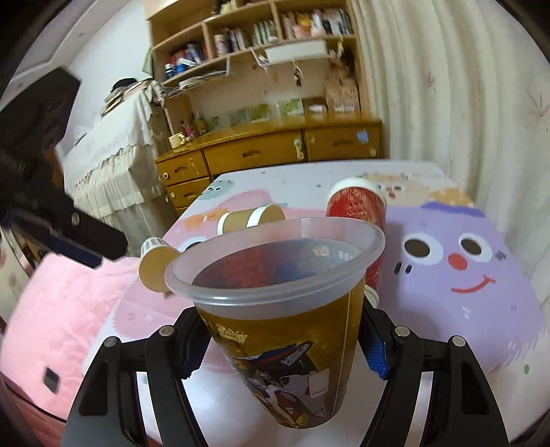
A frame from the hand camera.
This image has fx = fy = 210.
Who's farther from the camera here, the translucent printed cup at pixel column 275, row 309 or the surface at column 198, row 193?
The surface at column 198, row 193 is the farther one.

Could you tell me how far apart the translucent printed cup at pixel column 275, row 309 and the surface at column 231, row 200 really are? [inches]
Somewhere around 18.5 inches.

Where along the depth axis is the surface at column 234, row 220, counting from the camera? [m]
Looks like 0.309 metres.

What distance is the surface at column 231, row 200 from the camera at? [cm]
50.2 centimetres, roughly.

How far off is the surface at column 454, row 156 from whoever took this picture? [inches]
The surface at column 454, row 156 sits about 13.6 inches away.

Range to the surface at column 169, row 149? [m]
The surface at column 169, row 149 sits about 1.164 metres away.

